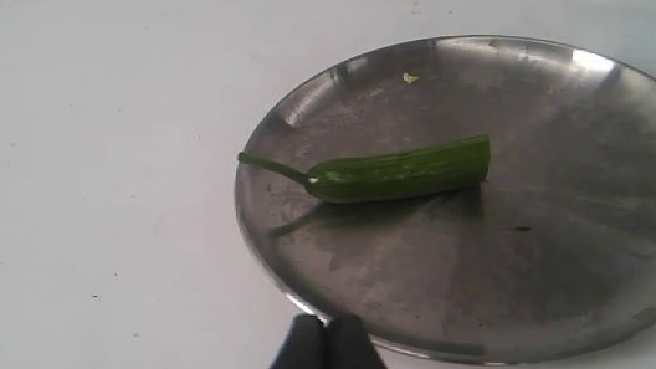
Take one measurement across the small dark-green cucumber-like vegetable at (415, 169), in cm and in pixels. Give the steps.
Actual size ≈ 10.9 cm
Edge pixels: (288, 178), (488, 164)
Size in the image = √((488 − 288)² + (178 − 164)²) = 200 px
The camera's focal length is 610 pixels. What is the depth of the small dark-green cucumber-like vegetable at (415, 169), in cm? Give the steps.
Depth = focal length × actual size / size in the image = 610 × 10.9 / 200 = 33.2 cm
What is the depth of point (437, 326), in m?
0.273
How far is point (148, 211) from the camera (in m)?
0.363
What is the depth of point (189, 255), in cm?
33.0
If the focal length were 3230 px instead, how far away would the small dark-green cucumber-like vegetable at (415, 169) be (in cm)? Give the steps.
Depth = focal length × actual size / size in the image = 3230 × 10.9 / 200 = 176.0 cm
